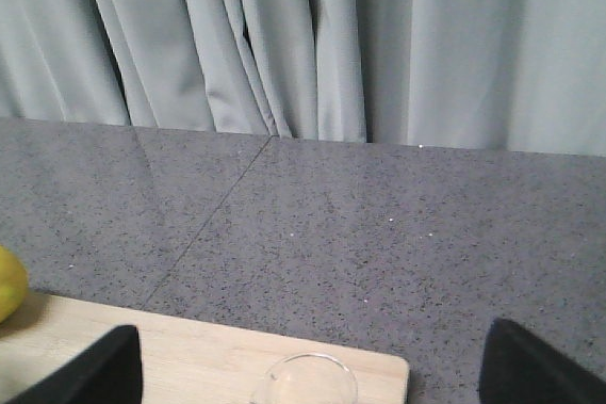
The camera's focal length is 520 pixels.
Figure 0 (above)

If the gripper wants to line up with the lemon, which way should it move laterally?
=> left
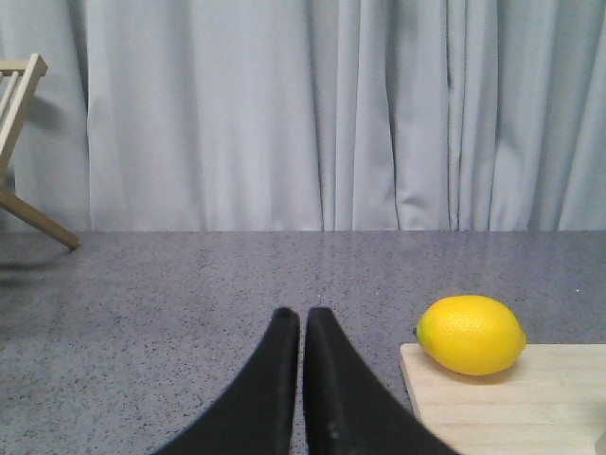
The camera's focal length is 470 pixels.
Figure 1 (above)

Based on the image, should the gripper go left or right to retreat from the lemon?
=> left
